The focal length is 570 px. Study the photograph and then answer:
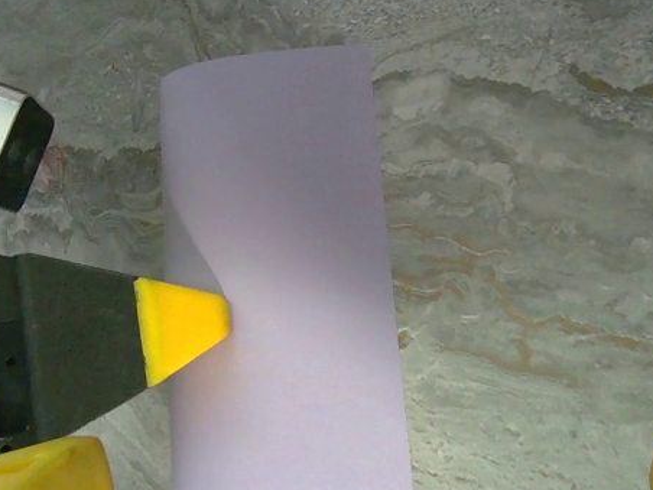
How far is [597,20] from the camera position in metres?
0.163

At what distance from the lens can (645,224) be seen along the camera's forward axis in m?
0.152

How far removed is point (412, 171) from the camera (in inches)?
8.04

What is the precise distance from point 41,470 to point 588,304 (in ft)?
0.466

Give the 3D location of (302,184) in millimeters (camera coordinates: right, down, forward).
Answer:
(-9, -25, 237)

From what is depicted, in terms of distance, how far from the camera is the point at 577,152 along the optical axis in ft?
0.543

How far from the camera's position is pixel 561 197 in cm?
16.8

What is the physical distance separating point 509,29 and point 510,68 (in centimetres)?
1.3

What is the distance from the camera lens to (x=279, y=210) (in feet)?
0.798

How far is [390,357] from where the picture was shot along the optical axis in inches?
8.12

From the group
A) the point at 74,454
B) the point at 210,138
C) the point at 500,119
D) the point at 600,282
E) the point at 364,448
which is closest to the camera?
the point at 74,454

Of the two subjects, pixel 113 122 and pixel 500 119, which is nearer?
pixel 500 119

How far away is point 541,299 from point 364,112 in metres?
0.099

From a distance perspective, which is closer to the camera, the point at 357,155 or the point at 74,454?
the point at 74,454

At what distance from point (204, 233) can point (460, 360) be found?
138 mm

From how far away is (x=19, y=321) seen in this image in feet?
0.586

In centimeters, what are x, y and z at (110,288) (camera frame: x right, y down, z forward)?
(-6.7, 1.4, 18.3)

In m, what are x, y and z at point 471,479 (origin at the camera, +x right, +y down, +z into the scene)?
(0.048, 0.077, 0.182)

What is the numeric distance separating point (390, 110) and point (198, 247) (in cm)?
11.5

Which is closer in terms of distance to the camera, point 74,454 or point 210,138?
point 74,454

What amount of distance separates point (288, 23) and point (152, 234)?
5.24 inches

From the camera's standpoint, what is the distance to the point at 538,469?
16.8 cm

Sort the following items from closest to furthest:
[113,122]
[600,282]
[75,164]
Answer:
[600,282] < [113,122] < [75,164]
